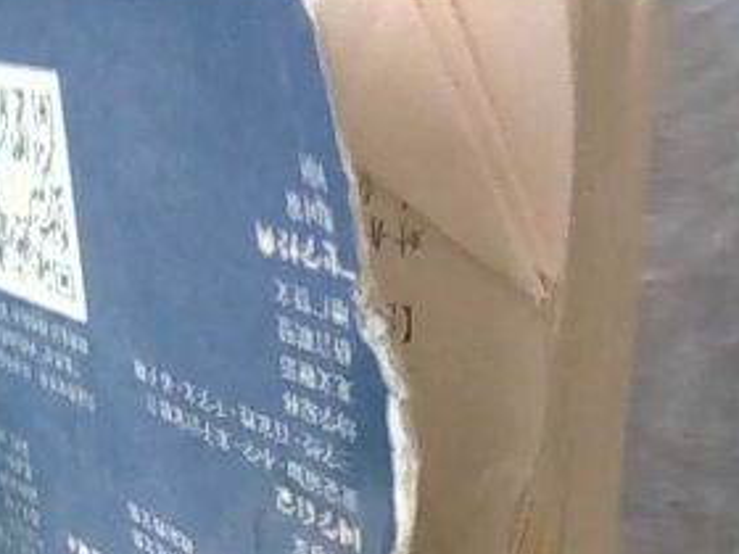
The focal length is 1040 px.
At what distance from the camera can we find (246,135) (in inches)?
3.51

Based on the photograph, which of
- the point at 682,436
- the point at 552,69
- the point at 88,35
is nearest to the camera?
the point at 552,69

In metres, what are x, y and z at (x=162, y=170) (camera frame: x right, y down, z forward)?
(-0.019, -0.010, 0.099)

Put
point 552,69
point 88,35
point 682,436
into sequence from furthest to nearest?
1. point 682,436
2. point 88,35
3. point 552,69

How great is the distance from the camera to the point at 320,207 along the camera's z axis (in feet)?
0.28

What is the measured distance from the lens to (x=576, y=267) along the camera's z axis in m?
0.09

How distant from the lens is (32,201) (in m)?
0.12

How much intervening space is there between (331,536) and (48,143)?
5.1cm

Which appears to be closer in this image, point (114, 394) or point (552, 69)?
point (552, 69)

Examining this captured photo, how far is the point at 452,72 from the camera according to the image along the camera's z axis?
8.3cm

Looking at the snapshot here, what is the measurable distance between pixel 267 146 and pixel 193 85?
0.01 m

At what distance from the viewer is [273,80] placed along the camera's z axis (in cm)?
8.6

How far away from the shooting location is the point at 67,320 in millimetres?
117

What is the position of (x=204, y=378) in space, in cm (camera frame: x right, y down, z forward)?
(-1.5, 1.0, 10.1)

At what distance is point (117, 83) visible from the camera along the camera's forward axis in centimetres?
10.1

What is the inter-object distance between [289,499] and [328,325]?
0.02 m

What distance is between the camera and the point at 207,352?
0.10m

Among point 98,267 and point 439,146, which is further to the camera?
point 98,267

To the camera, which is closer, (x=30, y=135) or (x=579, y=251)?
(x=579, y=251)

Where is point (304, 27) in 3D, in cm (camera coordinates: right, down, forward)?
(-0.5, -1.9, 8.2)

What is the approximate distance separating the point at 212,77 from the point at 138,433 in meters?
0.04

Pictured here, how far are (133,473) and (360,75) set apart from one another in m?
0.05
